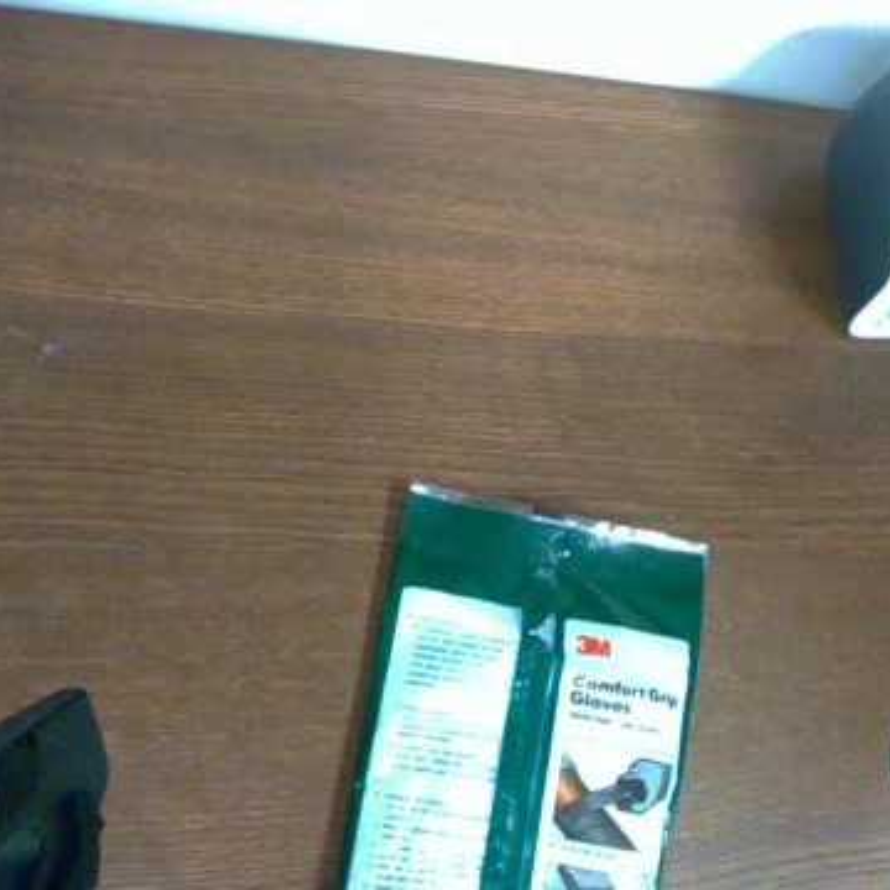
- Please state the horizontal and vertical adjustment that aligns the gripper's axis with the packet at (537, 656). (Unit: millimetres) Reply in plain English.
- It's 14 mm right and 158 mm down in the gripper's frame.
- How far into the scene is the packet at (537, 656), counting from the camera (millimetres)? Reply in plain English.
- Close to 342 mm.
